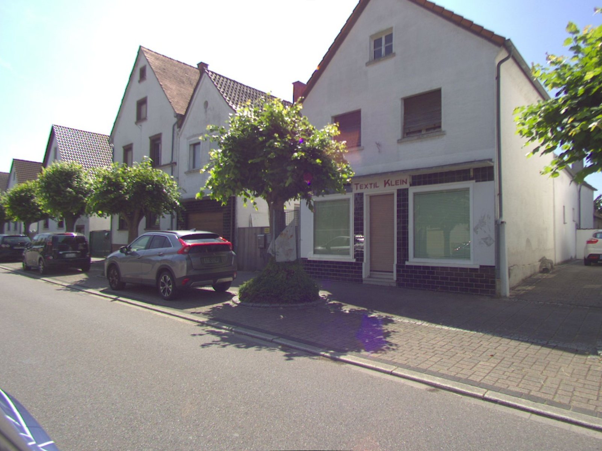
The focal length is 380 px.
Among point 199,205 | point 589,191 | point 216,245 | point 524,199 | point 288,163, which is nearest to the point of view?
point 288,163

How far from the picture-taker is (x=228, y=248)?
9747 mm

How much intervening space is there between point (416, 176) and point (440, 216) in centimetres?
125

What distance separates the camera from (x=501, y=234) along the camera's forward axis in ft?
28.2

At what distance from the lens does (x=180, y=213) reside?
15.2 metres

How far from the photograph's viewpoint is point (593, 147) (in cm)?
550

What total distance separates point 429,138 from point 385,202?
2158 millimetres

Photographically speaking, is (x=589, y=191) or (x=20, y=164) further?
(x=20, y=164)

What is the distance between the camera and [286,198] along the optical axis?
843 centimetres

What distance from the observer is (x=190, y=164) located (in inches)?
726

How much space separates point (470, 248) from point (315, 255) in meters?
4.95

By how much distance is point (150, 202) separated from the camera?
13.7 m

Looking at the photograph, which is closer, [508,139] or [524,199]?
[508,139]

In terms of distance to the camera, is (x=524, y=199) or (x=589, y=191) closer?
(x=524, y=199)

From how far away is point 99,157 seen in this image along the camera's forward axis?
108 feet

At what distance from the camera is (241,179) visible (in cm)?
882

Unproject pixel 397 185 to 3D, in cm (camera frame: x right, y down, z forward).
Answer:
(276, -110, 1057)

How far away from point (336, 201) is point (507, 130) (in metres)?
5.21

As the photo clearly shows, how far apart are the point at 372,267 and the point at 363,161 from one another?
317 centimetres

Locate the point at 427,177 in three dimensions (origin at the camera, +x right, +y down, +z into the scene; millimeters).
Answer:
(3420, -1270, 10017)

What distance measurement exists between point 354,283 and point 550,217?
8.02 m

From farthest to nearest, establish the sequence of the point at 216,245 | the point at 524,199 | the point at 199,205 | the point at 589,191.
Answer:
the point at 589,191, the point at 199,205, the point at 524,199, the point at 216,245

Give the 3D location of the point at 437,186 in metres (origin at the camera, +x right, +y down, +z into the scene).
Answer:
(3.60, -1.01, 9.81)
